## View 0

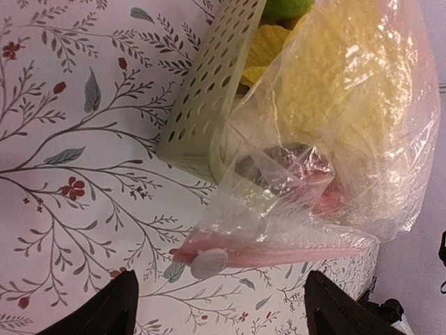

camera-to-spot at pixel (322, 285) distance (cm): 7.7
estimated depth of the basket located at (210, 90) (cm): 13.8
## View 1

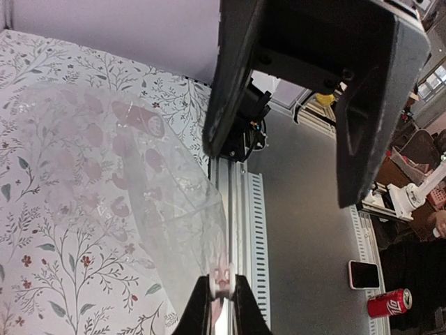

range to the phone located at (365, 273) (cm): 52.0
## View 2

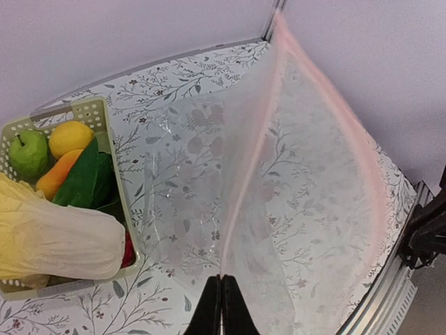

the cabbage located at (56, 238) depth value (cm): 18.6
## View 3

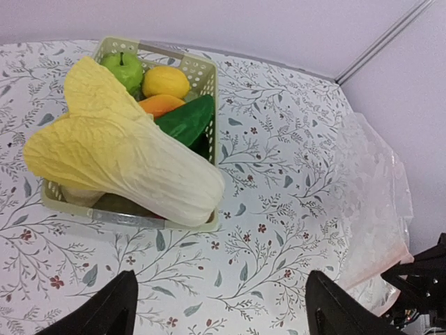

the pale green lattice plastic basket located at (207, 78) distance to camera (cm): 41.4
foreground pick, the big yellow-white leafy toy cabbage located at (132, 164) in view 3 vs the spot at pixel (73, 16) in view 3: big yellow-white leafy toy cabbage located at (132, 164) in view 3
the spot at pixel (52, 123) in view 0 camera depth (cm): 12.8
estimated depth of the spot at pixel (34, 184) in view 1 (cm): 31.2
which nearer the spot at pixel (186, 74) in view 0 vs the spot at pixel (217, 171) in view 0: spot at pixel (217, 171) in view 0
